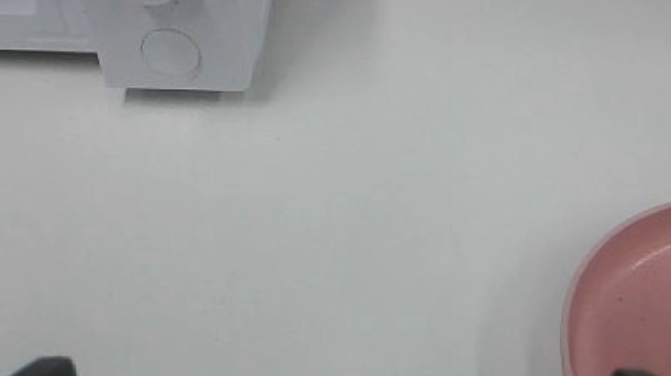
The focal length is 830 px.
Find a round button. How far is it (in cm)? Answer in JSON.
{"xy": [171, 53], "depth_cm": 50.3}
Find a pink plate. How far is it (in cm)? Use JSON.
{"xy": [661, 298], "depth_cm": 41.1}
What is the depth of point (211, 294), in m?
0.43
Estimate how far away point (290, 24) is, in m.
0.59
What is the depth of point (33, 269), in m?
0.45
